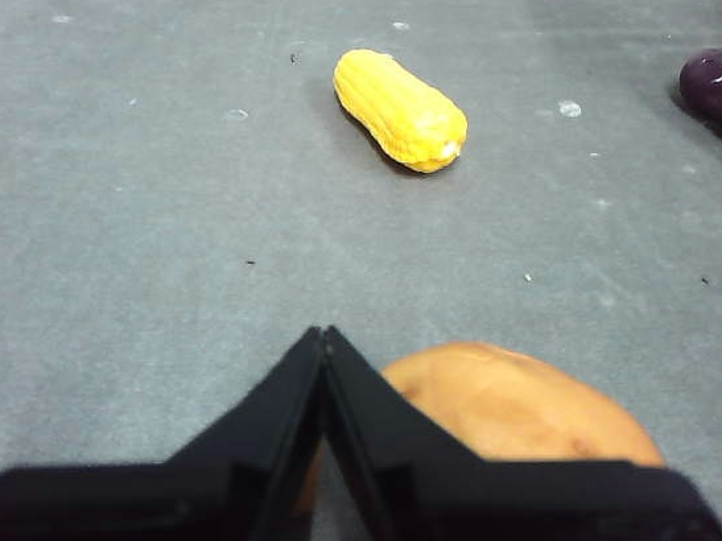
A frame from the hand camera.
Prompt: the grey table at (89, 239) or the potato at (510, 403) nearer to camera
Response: The potato

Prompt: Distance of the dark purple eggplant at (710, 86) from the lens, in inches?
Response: 15.6 inches

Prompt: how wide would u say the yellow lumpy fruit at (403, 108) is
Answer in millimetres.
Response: 46 millimetres

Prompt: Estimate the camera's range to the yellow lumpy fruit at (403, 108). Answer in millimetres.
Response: 341 millimetres

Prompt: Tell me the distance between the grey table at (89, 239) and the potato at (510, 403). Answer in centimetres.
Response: 22.9 centimetres

